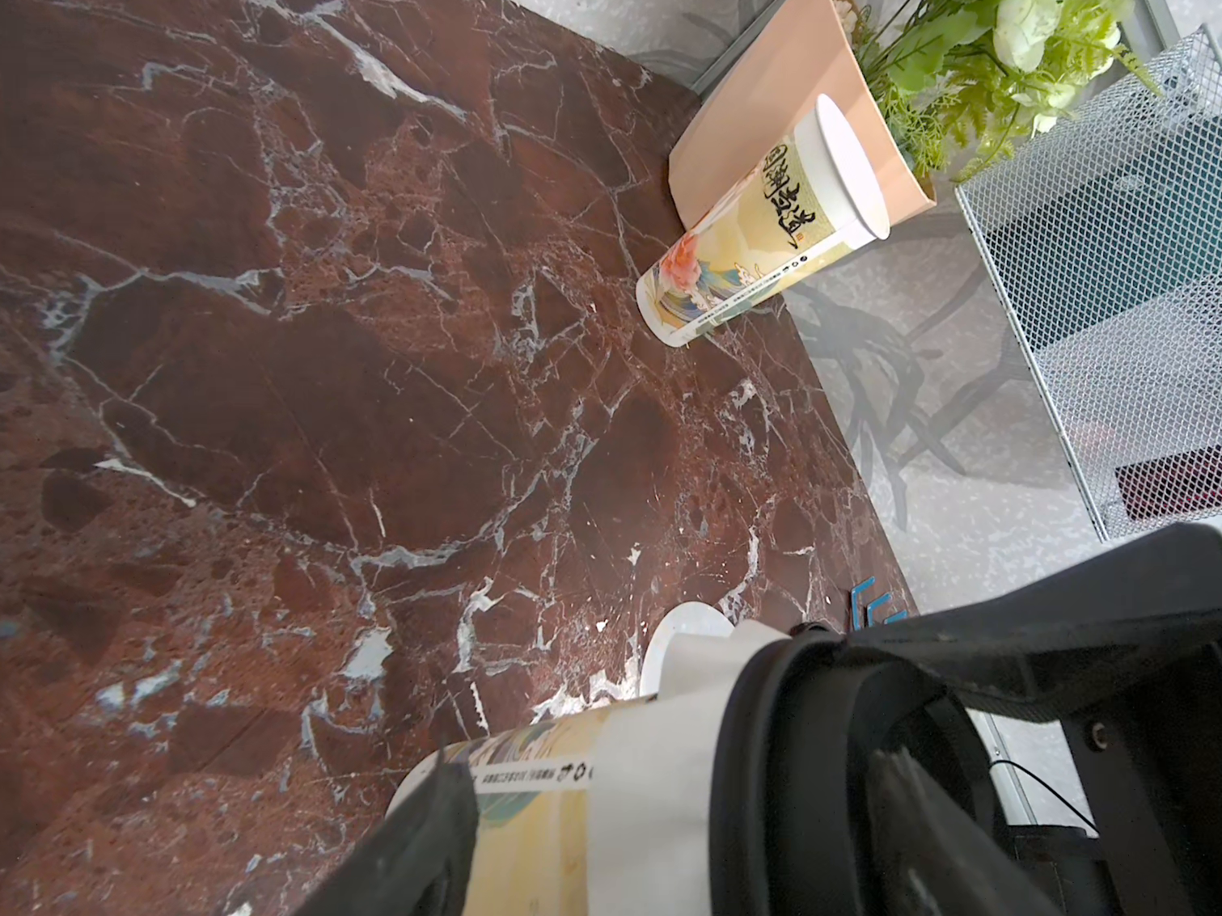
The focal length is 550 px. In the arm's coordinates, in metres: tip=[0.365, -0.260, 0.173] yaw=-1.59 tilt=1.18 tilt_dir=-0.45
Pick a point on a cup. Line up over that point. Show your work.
Cup: at (801, 211)
Going straight down, the gripper lands at: (582, 793)
Gap right in the picture ≈ 0.130 m
Gap up in the picture ≈ 0.296 m
Picture right, in the arm's axes = (cos(yaw), sin(yaw)) = (cos(-1.59), sin(-1.59)) = (-0.019, -1.000)
Picture up, in the arm's axes = (-sin(yaw), cos(yaw)) = (1.000, -0.019)
Move = gap right × picture right + gap up × picture up = 0.130 × (-0.019, -1.000) + 0.296 × (1.000, -0.019) = (0.294, -0.136) m
Target = tip + move = (0.365, -0.260) + (0.294, -0.136) = (0.659, -0.396) m
Length of the move = √(0.294² + (-0.136)²) = 0.324 m
Lined up already (within 0.02 m)? 0.324 ≥ 0.02, so no
